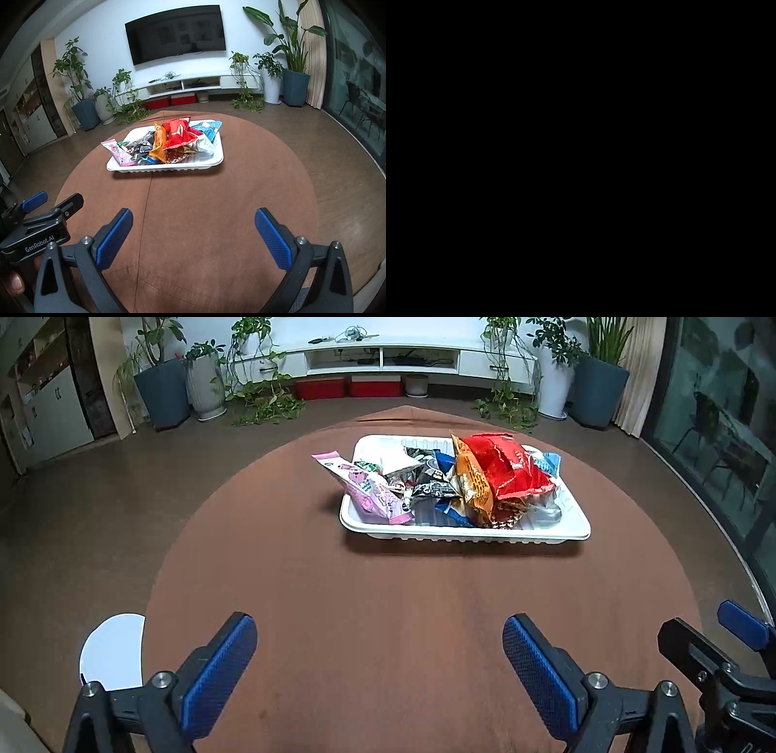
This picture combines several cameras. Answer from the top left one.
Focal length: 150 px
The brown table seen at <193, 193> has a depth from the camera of 25.2cm.
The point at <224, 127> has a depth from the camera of 40.4cm.
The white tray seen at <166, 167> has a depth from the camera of 28.9cm.
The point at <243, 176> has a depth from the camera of 26.2cm.
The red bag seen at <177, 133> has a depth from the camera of 31.1cm.
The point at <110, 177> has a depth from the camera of 31.2cm.
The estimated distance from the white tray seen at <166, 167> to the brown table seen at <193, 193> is 7.8cm.
